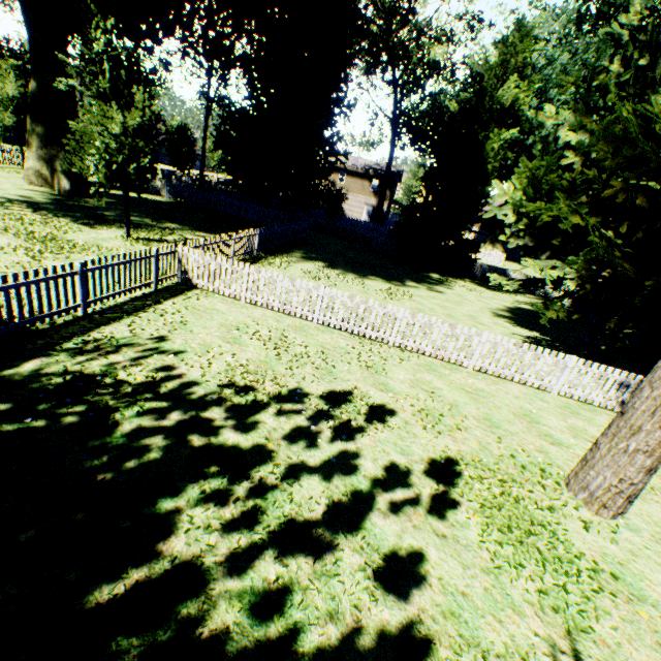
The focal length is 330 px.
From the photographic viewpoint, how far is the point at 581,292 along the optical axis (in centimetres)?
993

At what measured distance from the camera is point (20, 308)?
6594 mm

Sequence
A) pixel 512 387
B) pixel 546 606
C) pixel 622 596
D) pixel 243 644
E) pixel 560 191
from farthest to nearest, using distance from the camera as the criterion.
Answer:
pixel 560 191 > pixel 512 387 > pixel 622 596 > pixel 546 606 > pixel 243 644

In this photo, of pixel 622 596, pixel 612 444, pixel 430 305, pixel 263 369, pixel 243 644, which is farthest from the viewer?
pixel 430 305

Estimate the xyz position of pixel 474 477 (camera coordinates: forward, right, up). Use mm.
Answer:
(5898, 2571, -2627)

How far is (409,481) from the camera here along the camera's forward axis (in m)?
5.54

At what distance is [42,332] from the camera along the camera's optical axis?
6918 millimetres

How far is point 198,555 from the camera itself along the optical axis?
3826mm

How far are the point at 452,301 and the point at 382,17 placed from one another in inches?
1214

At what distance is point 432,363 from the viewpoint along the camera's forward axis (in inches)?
394

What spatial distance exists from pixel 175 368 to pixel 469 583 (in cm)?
621

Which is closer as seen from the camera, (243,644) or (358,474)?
(243,644)

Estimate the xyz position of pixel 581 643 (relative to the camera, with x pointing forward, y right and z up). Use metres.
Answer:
(3.86, 2.94, -3.66)

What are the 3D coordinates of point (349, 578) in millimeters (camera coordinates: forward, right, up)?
(3957, 229, -2974)

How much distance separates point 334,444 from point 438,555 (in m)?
2.25

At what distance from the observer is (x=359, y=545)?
170 inches

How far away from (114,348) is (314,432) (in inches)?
184

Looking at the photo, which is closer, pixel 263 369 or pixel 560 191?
pixel 263 369

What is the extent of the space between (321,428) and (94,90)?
1420 centimetres

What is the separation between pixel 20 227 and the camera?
12641mm

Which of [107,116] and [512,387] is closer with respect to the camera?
[512,387]

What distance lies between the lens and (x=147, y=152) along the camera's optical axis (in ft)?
41.9

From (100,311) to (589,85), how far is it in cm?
1498
